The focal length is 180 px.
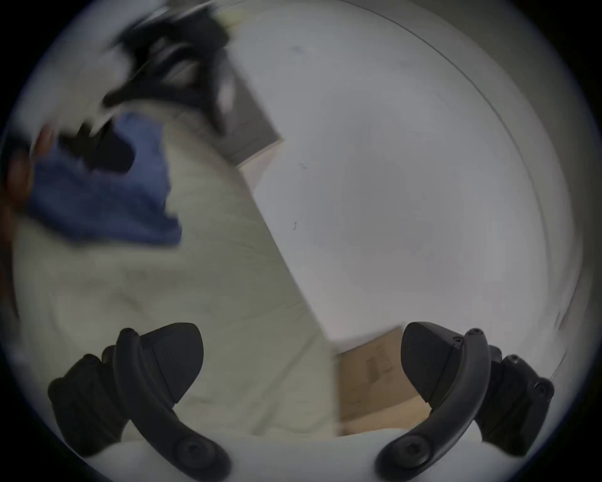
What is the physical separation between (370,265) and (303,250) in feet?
1.417

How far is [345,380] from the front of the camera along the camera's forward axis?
0.780 m

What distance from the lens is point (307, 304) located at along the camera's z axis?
96.8cm

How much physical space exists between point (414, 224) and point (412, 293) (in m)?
0.442

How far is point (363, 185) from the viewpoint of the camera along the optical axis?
1.034 m

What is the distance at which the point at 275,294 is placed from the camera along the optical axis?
70.9 centimetres

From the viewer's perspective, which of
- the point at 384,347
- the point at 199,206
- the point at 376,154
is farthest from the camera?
the point at 376,154

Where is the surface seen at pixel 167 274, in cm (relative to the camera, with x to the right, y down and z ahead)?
(-28.8, 7.2, 31.2)

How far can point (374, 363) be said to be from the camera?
2.587 feet

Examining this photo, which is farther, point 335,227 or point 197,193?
point 335,227

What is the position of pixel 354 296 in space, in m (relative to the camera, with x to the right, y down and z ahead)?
(0.340, 0.347, 1.061)

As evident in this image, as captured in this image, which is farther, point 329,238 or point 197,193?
point 329,238

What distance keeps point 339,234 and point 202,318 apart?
894mm

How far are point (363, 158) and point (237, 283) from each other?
1.027 m

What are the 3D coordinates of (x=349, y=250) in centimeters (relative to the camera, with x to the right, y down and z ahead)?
(29.8, 5.8, 106.3)

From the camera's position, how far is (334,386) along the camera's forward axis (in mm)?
614

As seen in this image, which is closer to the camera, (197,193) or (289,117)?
(197,193)

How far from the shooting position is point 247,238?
762 mm

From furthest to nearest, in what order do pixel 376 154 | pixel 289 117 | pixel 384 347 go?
pixel 289 117, pixel 376 154, pixel 384 347

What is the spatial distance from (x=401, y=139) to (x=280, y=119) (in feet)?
2.926

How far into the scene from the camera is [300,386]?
0.454 metres

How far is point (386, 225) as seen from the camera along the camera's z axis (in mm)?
1009

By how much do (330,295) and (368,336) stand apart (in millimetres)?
405
